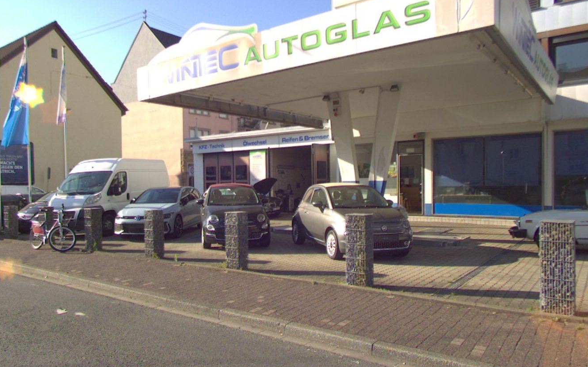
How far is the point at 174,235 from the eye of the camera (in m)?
12.1

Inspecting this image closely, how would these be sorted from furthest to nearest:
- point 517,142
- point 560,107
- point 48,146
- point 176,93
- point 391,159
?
point 48,146 → point 517,142 → point 560,107 → point 391,159 → point 176,93

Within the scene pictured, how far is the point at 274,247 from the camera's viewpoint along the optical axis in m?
10.7

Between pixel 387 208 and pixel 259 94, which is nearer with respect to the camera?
pixel 387 208

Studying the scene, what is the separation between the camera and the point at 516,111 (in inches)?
595

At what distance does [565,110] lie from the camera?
1442cm

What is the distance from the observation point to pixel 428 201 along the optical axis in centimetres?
1723

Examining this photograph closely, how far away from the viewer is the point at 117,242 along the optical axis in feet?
39.0

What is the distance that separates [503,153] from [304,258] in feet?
32.7

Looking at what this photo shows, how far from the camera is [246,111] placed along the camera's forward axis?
1420cm

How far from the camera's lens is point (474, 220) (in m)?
15.8

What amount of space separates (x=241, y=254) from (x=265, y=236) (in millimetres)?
2828

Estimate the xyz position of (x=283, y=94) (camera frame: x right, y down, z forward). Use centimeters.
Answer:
(-33, -245, 1258)

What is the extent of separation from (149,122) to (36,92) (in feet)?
47.1

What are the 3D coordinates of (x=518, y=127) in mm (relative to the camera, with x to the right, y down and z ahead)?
(7326, -1779, 15668)

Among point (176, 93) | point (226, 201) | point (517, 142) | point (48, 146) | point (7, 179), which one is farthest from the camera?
point (48, 146)

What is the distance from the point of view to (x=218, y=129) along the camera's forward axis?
44.2 metres

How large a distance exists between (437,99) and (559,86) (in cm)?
350

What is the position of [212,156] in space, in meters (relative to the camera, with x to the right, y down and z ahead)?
(-4.52, -1.48, 24.29)

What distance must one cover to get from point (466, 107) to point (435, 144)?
192 centimetres

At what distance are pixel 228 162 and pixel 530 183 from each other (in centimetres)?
1380

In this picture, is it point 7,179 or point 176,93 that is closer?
point 176,93

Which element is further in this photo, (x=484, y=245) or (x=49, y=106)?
(x=49, y=106)
